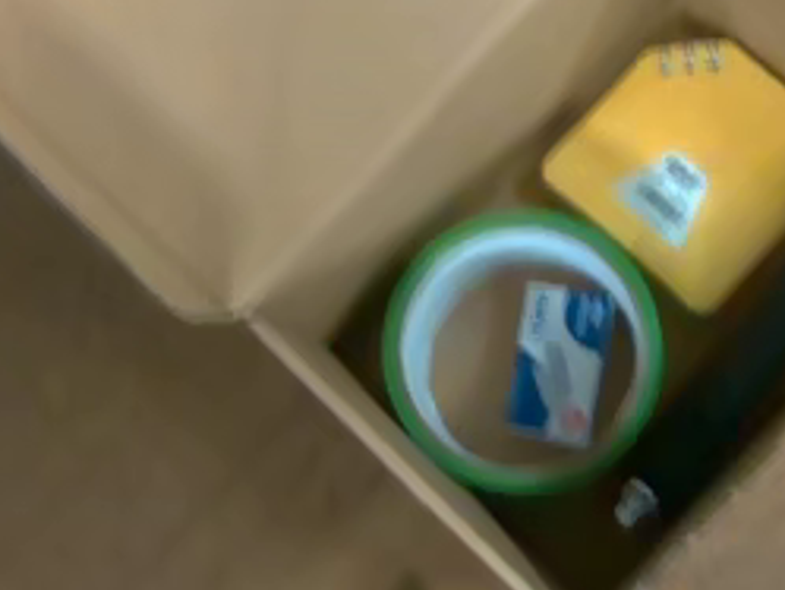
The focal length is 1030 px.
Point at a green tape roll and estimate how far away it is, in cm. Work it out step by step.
Location: (502, 241)
Endpoints: (523, 212), (523, 493)
Size in pixels = 493 - 212 = 281 px
Real size ~ 9.1 cm
Distance from the camera = focal length * real size / size in pixels = 1030 * 9.1 / 281 = 33.4 cm
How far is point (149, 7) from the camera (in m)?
0.294
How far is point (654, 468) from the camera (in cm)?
33.7
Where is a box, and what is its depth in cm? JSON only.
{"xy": [279, 1], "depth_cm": 29.3}
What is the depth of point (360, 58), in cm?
29.2
